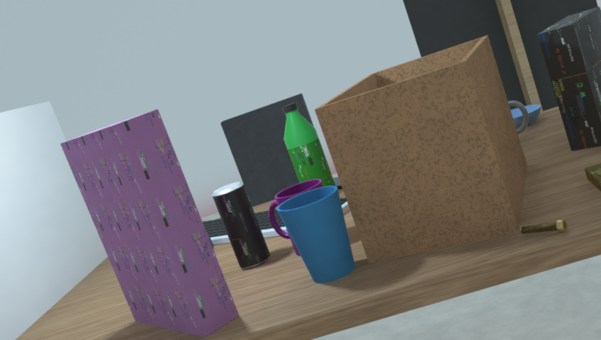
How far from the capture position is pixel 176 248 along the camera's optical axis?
0.847 m

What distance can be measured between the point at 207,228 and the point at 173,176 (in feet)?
1.926

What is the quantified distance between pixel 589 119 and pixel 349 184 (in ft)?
1.412

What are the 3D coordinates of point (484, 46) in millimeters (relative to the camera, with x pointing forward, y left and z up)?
(994, -269, 181)

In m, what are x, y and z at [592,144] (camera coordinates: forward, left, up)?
(1.069, -0.459, 0.040)

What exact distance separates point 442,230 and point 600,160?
30.1 cm

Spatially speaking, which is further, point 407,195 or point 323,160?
point 323,160

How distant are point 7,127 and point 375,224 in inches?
33.22

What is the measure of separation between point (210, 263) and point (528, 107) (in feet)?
2.752

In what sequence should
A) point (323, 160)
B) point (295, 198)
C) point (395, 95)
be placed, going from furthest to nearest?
point (323, 160) > point (295, 198) > point (395, 95)

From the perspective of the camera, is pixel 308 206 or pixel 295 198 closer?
pixel 308 206

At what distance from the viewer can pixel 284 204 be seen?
932 millimetres

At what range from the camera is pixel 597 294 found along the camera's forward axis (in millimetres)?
2163

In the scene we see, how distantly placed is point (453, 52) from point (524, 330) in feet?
4.292

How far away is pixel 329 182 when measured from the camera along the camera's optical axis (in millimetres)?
1364

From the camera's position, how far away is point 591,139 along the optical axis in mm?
1067

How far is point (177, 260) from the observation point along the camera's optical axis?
0.847 meters

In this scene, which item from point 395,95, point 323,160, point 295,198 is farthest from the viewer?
point 323,160

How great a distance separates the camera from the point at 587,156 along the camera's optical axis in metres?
1.032

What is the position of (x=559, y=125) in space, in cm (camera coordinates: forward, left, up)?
(128.5, -49.0, 8.4)

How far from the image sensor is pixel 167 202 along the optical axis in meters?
0.845

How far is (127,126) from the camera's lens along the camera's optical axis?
821 mm
